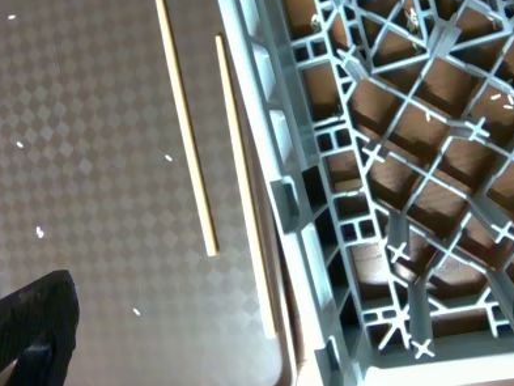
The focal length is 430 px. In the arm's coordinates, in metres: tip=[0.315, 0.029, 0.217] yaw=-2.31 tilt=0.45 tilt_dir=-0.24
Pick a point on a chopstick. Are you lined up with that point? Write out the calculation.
Chopstick: pixel (182, 113)
Where the gripper would land: (369, 189)
Error right in the image ≈ -0.150 m
Error up in the image ≈ 0.056 m
Image right, in the arm's axes = (cos(yaw), sin(yaw)) = (cos(-2.31), sin(-2.31)) = (-0.674, -0.739)
Image up, in the arm's axes = (-sin(yaw), cos(yaw)) = (0.739, -0.674)
Move = error right × image right + error up × image up = -0.150 × (-0.674, -0.739) + 0.056 × (0.739, -0.674) = (0.142, 0.073) m
Goal = tip + move = (0.315, 0.029) + (0.142, 0.073) = (0.457, 0.102) m
Length of the move = √(0.142² + 0.073²) = 0.160 m
Lined up (within 0.02 m)? 0.160 ≥ 0.02, so no
